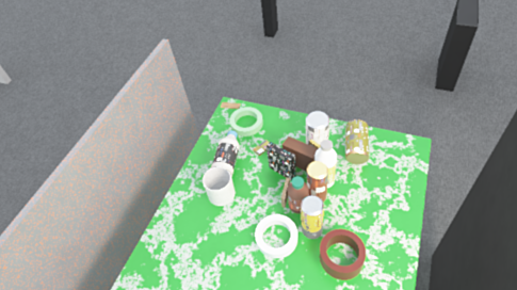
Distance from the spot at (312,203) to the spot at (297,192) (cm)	7.4 centimeters
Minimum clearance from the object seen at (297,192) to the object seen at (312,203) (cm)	2.7 centimeters
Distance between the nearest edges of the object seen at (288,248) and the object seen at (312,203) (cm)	1.4 centimeters
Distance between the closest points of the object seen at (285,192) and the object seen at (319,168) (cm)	5.2 centimeters
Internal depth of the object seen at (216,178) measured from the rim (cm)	7.4 centimeters
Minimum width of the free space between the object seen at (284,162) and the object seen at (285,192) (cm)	1.8 centimeters
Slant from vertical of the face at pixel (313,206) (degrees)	89 degrees
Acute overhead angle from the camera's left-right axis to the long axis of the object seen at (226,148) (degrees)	80 degrees
